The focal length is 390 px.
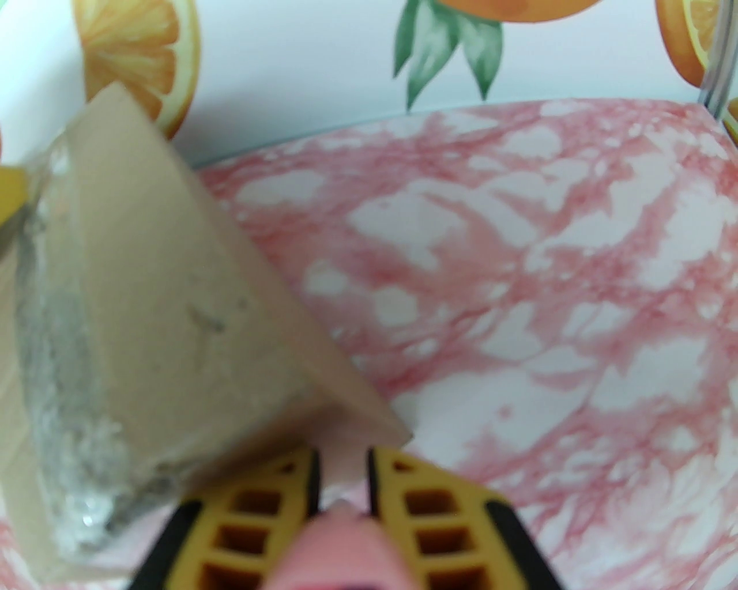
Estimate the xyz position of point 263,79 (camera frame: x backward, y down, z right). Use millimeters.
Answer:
(-321, -186, -77)

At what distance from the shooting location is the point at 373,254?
0.275 meters

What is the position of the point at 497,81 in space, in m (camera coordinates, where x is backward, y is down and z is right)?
(-0.321, -0.194, 0.151)

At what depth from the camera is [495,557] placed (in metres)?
0.044

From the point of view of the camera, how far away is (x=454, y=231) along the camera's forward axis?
0.267 meters

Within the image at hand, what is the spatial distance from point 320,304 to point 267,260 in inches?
2.41

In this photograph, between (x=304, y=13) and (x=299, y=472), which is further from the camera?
(x=304, y=13)

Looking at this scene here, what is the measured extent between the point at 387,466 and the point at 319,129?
0.361m

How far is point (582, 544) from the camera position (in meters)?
0.145

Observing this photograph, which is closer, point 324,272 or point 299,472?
point 299,472

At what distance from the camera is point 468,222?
26.8 cm

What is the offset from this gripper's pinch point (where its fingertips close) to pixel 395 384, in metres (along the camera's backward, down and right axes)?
(-0.138, 0.017, 0.028)

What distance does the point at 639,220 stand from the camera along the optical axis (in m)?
0.230

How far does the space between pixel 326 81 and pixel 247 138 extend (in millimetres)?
110

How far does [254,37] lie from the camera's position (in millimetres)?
280

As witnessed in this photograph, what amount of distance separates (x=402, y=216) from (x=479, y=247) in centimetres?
6.3

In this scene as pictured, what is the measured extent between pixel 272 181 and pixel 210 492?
0.306 meters

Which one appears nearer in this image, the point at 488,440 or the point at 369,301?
the point at 488,440

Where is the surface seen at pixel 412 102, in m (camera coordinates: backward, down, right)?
(-0.351, -0.174, 0.067)

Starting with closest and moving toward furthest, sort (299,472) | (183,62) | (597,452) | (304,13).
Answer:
1. (299,472)
2. (597,452)
3. (304,13)
4. (183,62)

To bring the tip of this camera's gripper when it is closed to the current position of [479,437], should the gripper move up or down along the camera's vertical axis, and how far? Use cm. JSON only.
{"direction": "down", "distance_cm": 4.5}

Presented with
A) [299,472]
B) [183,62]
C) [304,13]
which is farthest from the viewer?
[183,62]

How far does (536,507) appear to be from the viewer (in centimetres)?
16.8

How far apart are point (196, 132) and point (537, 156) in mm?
338

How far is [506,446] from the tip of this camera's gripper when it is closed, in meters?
0.146

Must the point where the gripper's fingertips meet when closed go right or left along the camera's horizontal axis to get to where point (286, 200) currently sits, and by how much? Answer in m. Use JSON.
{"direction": "left", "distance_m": 0.053}

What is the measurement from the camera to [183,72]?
302mm
